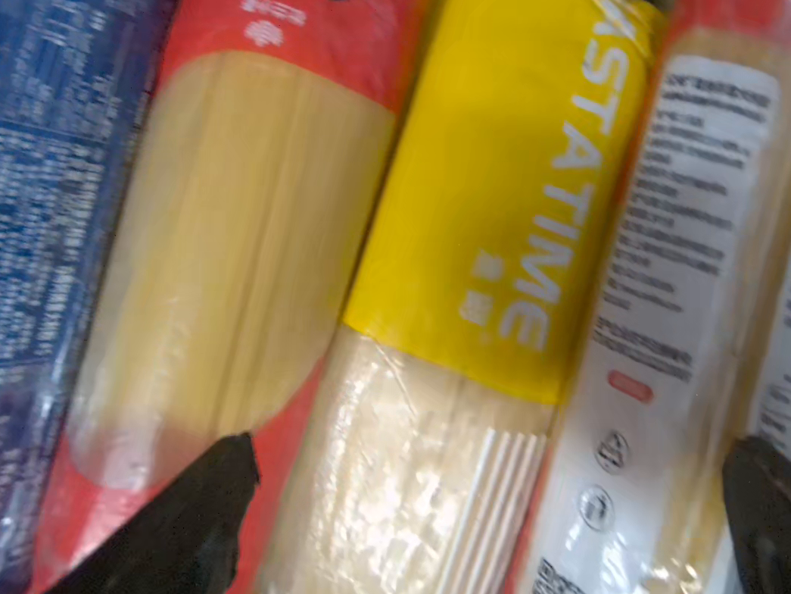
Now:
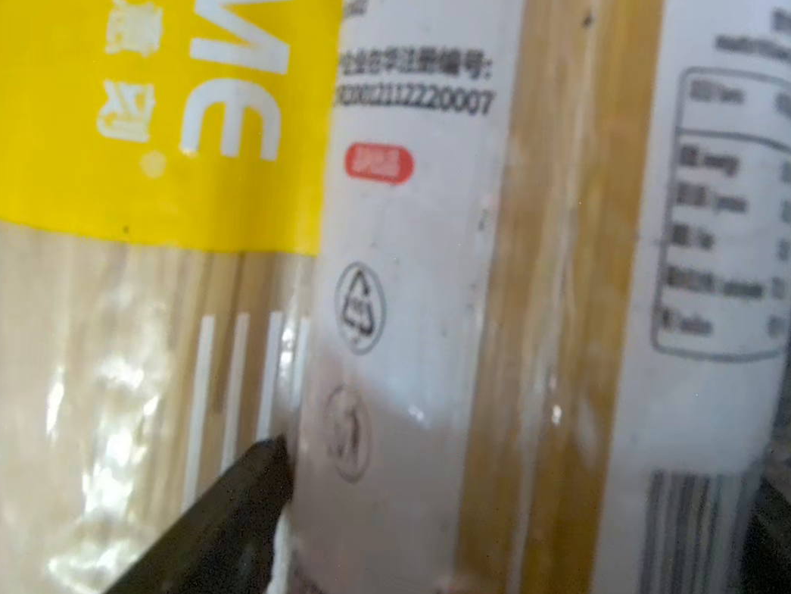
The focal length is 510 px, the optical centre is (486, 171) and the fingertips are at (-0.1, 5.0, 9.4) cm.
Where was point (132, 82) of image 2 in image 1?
[481, 293]
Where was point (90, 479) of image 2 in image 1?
[415, 500]
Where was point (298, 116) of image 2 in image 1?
[557, 327]
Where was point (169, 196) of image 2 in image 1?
[489, 357]
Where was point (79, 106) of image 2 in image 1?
[451, 299]
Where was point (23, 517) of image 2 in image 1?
[371, 513]
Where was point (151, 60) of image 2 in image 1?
[493, 284]
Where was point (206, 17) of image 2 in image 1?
[525, 269]
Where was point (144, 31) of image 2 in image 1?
[492, 269]
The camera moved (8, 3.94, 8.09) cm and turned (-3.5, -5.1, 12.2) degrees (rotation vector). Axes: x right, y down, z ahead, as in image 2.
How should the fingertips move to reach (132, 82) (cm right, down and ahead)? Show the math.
Match in image 1: (481, 293)
Lens distortion: small
Without the rotation = (481, 293) rotated by (3.5, 5.1, -12.2) degrees = (548, 255)
Parallax in x = 548 - 132 = 416 px
Pixels from centre = 548 - 486 = 62 px
Depth = (focal length * move right - pixels from centre * move ahead) / parallax = (510 * 8 - 62 * 8.09) / 416 = (4080 - 501.58) / 416 = 3578.42 / 416 = 8.6 cm
Right of the camera = (x - centre x) * depth / focal length = (132 - 486) * 8.6 / 510 = -6.0 cm
Down from the camera = (y - centre y) * depth / focal length = (82 - 171) * 8.6 / 510 = -1.5 cm
Offset = (right, down, depth) - fingertips = (-6.0, -1.5, 8.6) - (-0.1, 5.0, 9.4) = (-5.9, -6.5, -0.8) cm
Between the fingers? no
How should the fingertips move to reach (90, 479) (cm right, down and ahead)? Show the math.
Match in image 1: (415, 500)
Lens distortion: small
Without the rotation = (415, 500) rotated by (3.5, 5.1, -12.2) degrees = (527, 459)
Parallax in x = 527 - 90 = 437 px
Pixels from centre = 527 - 486 = 41 px
Depth = (focal length * move right - pixels from centre * move ahead) / parallax = (510 * 8 - 41 * 8.09) / 437 = (4080 - 331.69) / 437 = 3748.31 / 437 = 8.6 cm
Right of the camera: about -6.7 cm
Down from the camera: about 4.8 cm
Offset = (right, down, depth) - fingertips = (-6.7, 4.8, 8.6) - (-0.1, 5.0, 9.4) = (-6.6, -0.2, -0.8) cm
Between the fingers? no
